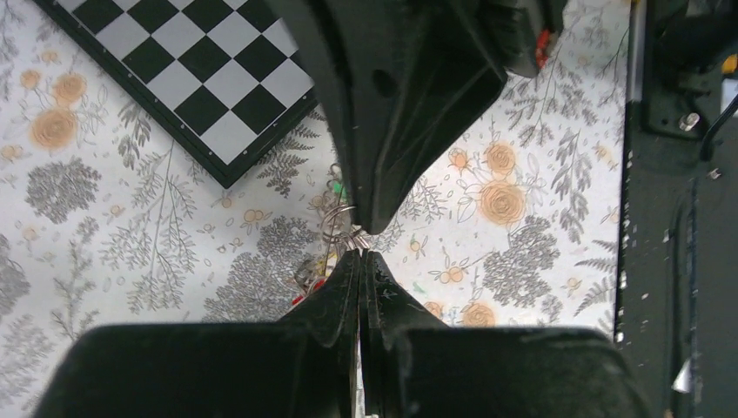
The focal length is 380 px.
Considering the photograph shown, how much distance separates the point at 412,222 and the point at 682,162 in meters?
0.262

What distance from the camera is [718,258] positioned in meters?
0.327

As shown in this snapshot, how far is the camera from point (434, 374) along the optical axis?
3.1 centimetres

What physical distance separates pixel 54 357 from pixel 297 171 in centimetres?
24.6

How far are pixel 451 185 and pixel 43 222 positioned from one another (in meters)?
0.358

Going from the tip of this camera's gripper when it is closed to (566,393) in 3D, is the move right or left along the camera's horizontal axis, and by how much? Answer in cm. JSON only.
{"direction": "right", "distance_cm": 1.8}

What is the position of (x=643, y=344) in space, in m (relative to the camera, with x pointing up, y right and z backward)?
(-0.111, 0.231, -0.313)

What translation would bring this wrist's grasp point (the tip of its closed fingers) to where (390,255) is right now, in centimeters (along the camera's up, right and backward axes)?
(-1.8, 1.9, -17.4)

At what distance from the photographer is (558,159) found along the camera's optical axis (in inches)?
13.65

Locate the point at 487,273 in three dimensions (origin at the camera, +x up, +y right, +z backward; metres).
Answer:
(-0.052, 0.101, -0.323)

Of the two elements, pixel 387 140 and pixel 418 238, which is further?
pixel 418 238

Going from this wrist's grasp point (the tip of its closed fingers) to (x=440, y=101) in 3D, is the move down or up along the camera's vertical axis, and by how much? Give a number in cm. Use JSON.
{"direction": "up", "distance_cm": 5.6}

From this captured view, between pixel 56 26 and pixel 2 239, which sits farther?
pixel 56 26

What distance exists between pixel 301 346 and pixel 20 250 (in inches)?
15.86

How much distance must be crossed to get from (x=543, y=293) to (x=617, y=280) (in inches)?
2.68

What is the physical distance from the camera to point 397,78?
0.301 ft

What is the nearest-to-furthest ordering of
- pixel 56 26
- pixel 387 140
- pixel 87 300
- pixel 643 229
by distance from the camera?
pixel 387 140, pixel 87 300, pixel 643 229, pixel 56 26

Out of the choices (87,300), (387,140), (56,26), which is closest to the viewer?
(387,140)

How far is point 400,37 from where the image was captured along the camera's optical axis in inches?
3.13

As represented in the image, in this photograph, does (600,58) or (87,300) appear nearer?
(87,300)

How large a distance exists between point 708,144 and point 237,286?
1.463 ft

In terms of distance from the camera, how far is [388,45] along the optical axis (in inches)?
3.28

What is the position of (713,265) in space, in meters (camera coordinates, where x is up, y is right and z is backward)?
(-0.046, 0.301, -0.326)

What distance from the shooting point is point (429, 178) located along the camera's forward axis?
339 millimetres

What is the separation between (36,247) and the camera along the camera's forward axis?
31.5 cm

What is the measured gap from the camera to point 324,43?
0.098m

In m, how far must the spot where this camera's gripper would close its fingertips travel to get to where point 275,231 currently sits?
0.193
